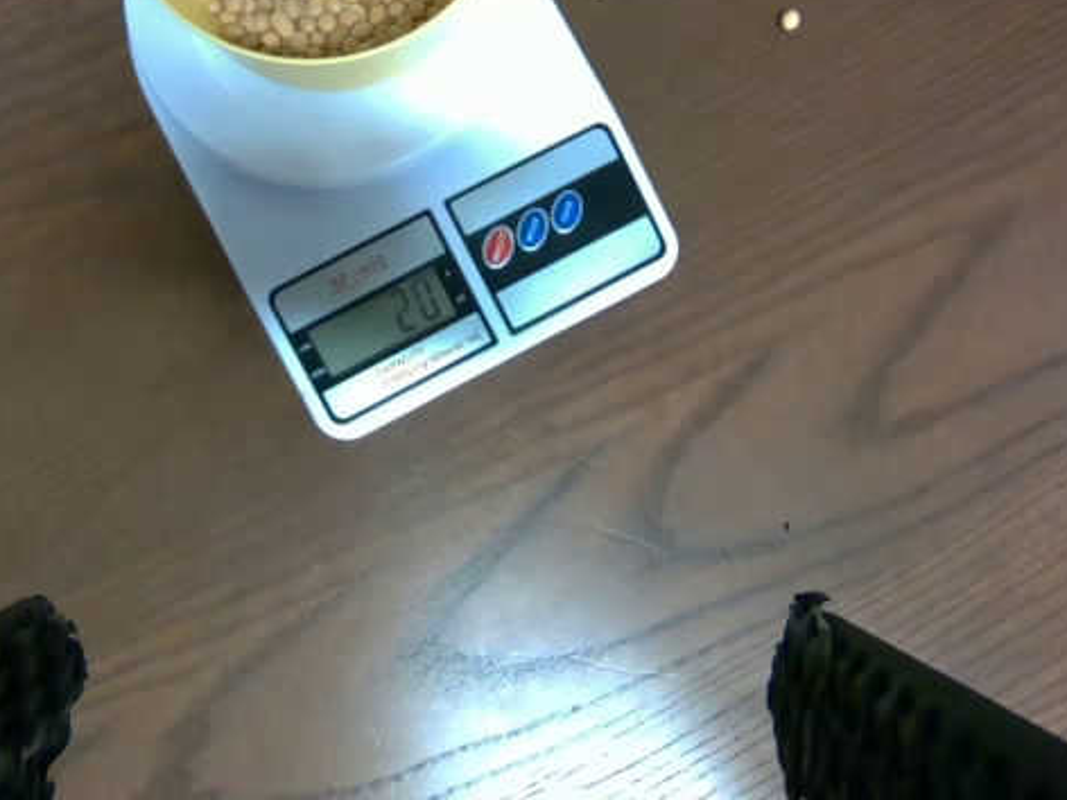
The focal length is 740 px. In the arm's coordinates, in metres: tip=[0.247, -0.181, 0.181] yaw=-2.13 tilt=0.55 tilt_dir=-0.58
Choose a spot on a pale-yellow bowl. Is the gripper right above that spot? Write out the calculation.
Pale-yellow bowl: pixel (344, 73)
Going straight down, the gripper lands at: (423, 526)
Error right in the image: about -0.026 m
Error up in the image: about 0.142 m
Image right, in the arm's axes = (cos(yaw), sin(yaw)) = (cos(-2.13), sin(-2.13)) = (-0.531, -0.848)
Image up, in the arm's axes = (-sin(yaw), cos(yaw)) = (0.848, -0.531)
Move = error right * image right + error up * image up = -0.026 * (-0.531, -0.848) + 0.142 * (0.848, -0.531) = (0.134, -0.053) m
New position = tip + move = (0.247, -0.181) + (0.134, -0.053) = (0.381, -0.234) m
Distance to move = sqrt(0.134^2 + (-0.053)^2) = 0.144 m
Lined up (within 0.02 m)? 0.144 >= 0.02, so no
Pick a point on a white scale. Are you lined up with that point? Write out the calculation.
White scale: pixel (430, 202)
Going straight down, the gripper lands at: (423, 526)
Error right in the image: about 0.001 m
Error up in the image: about 0.119 m
Image right, in the arm's axes = (cos(yaw), sin(yaw)) = (cos(-2.13), sin(-2.13)) = (-0.531, -0.848)
Image up, in the arm's axes = (-sin(yaw), cos(yaw)) = (0.848, -0.531)
Move = error right * image right + error up * image up = 0.001 * (-0.531, -0.848) + 0.119 * (0.848, -0.531) = (0.100, -0.064) m
New position = tip + move = (0.247, -0.181) + (0.100, -0.064) = (0.347, -0.245) m
Distance to move = sqrt(0.100^2 + (-0.064)^2) = 0.119 m
Lined up (within 0.02 m)? 0.119 >= 0.02, so no
